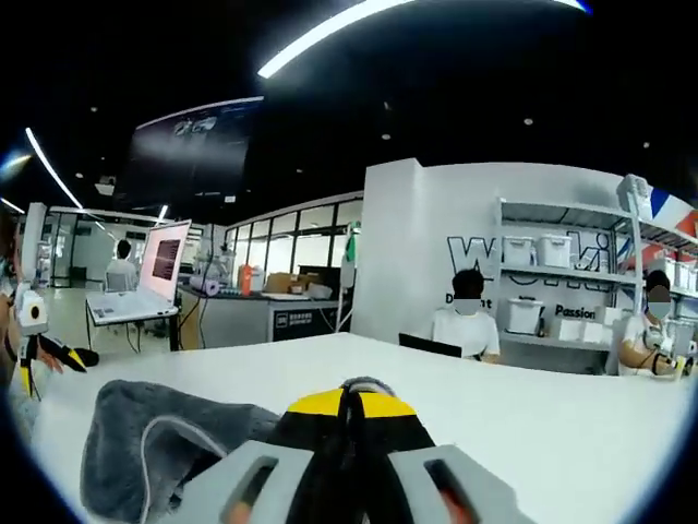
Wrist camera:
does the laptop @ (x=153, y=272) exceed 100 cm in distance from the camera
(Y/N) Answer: N
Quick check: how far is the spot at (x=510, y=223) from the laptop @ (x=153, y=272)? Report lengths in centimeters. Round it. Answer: 275 cm
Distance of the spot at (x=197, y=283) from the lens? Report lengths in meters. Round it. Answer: 1.87 m
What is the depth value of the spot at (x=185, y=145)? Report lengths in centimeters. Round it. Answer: 48 cm
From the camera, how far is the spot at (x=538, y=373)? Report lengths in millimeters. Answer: 543 mm
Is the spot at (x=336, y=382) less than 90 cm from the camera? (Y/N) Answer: Y
